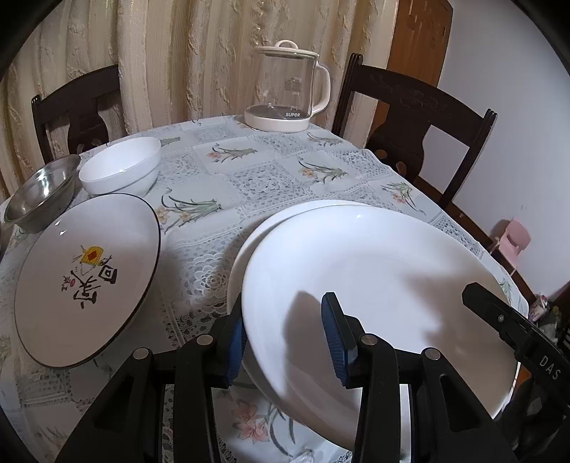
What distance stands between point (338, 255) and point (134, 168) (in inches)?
8.47

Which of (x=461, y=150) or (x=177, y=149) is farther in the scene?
(x=461, y=150)

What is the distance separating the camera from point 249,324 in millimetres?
96

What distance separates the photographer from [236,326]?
0.087 m

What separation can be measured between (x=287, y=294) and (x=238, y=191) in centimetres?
15.7

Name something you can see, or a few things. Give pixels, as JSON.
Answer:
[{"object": "decorated plate", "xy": [88, 278]}]

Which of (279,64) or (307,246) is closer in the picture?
(307,246)

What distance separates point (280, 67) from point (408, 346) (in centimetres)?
48.6

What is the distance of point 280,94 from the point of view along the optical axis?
0.398 metres

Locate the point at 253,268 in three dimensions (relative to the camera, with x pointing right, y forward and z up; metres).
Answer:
(-0.019, 0.128, -0.016)

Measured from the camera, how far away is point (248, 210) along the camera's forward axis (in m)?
0.226

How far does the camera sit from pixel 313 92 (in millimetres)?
405

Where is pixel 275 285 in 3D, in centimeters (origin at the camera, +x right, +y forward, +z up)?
(-0.7, 13.2, -2.7)

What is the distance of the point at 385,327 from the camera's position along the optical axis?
0.144m

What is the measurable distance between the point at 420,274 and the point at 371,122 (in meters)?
1.102

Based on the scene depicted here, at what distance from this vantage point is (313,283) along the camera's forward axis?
0.505 feet

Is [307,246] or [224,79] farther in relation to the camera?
[224,79]

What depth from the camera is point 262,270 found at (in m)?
0.131
